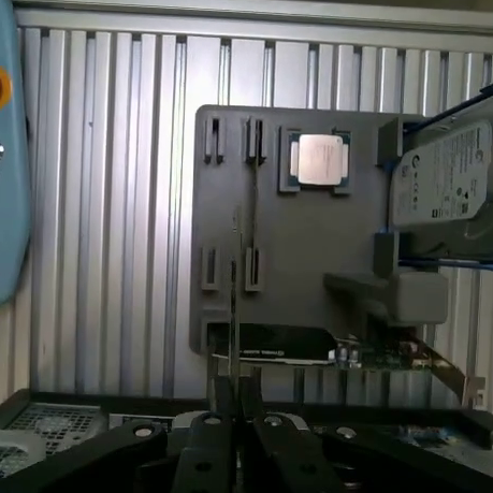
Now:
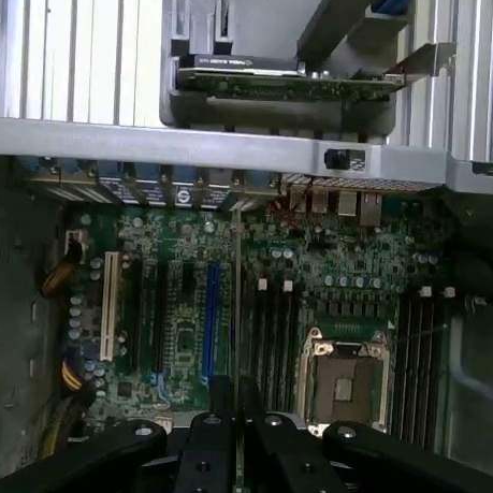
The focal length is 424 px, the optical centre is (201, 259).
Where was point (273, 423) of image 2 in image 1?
on the gripper
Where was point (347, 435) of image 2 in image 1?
on the gripper
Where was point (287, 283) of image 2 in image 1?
out of view
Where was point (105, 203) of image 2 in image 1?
hidden
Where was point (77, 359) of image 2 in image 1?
out of view
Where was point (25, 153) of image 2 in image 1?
out of view
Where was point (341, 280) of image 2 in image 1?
out of view
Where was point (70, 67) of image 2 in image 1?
[103, 300]
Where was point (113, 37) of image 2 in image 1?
[144, 270]
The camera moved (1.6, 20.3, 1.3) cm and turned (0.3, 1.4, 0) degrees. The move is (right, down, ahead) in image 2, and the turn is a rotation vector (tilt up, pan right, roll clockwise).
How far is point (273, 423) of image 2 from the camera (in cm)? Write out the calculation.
Same point in image 1: it moves with the camera, so can't triangulate
Estimated depth ~ 10.8 cm
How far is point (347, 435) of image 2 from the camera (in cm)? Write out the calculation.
Same point in image 1: it moves with the camera, so can't triangulate
Estimated depth ~ 9.9 cm
